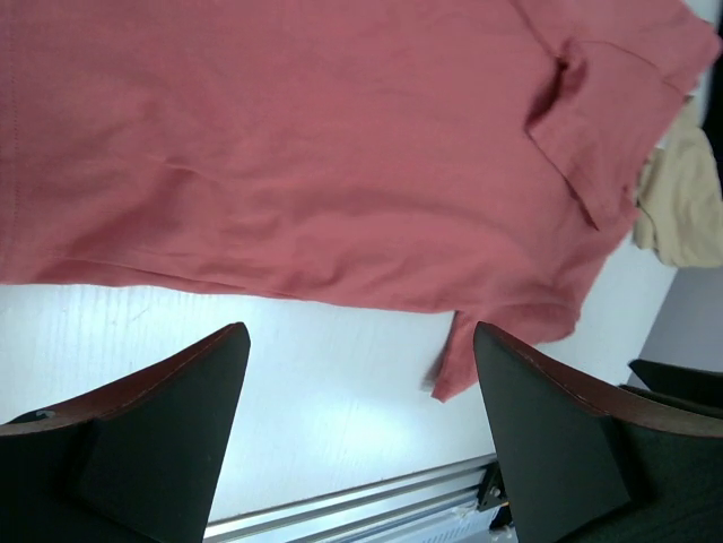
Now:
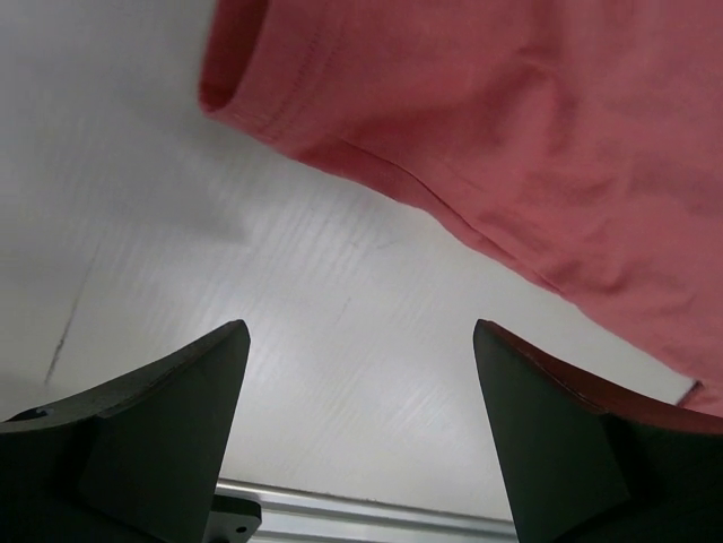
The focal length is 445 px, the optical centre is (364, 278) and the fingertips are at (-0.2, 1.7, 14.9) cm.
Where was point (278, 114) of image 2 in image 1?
out of view
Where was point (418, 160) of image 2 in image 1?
[123, 255]
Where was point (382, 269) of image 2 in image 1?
[145, 332]
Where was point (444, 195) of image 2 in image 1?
[156, 269]
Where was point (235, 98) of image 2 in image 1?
out of view
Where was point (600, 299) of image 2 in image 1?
[328, 289]
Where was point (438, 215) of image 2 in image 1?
[160, 283]
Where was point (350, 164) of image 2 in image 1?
[75, 273]
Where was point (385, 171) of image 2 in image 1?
[102, 270]
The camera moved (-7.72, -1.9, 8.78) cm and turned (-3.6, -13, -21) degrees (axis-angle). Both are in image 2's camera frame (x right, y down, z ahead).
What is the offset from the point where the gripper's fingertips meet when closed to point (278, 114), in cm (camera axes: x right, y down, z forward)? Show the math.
Same point in image 1: out of view, so can't triangulate
Depth ~ 13.6 cm
Right of the camera = (x - centre x) * depth / focal length = (278 - 364) * 13.6 / 445 = -2.6 cm
Down from the camera = (y - centre y) * depth / focal length = (114 - 278) * 13.6 / 445 = -5.0 cm
Offset = (right, down, depth) - fingertips = (-2.6, -5.0, 13.6) - (-0.2, 1.7, 14.9) = (-2.4, -6.7, -1.3) cm
Would closing now pinch that exact spot? no
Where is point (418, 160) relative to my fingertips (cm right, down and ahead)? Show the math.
Same point in image 1: (123, 255)
Lens distortion: small
Without the rotation = (123, 255) rotated by (3.6, 13, 21) degrees = (264, 169)
Disparity in x = 264 - 418 = -154 px
Pixels from centre = 264 - 364 = -100 px
Depth = (focal length * move right - pixels from centre * move ahead) / disparity = (445 * (-7.72) - (-100) * 8.78) / (-154) = (-3435.4 - (-878)) / (-154) = -2557.4 / (-154) = 16.6 cm
Right of the camera = (x - centre x) * depth / focal length = (418 - 364) * 16.6 / 445 = 2.0 cm
Down from the camera = (y - centre y) * depth / focal length = (160 - 278) * 16.6 / 445 = -4.4 cm
Offset = (right, down, depth) - fingertips = (2.0, -4.4, 16.6) - (-0.2, 1.7, 14.9) = (2.2, -6.1, 1.7) cm
Would closing now pinch that exact spot? no
